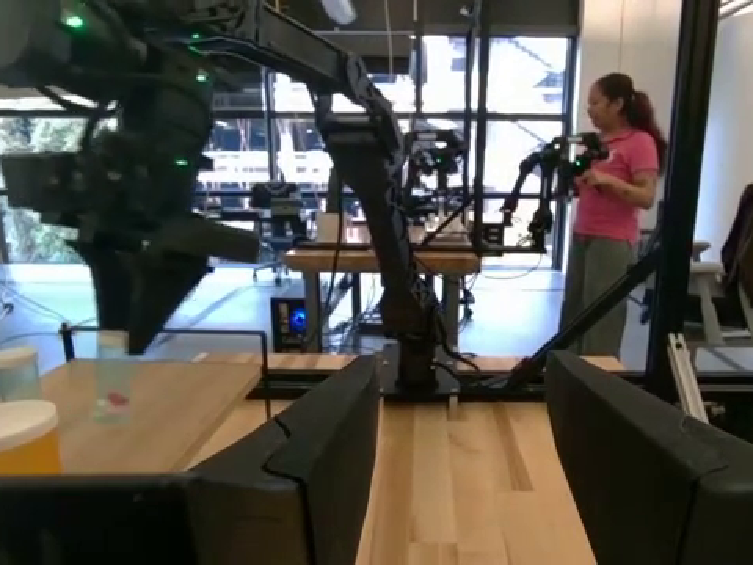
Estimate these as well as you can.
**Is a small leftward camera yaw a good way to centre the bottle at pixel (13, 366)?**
yes

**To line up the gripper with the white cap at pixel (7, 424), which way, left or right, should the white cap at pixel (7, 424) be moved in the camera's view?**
right

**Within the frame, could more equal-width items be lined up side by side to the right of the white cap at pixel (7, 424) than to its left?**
yes

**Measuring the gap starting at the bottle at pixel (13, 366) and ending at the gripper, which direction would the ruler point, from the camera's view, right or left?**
right

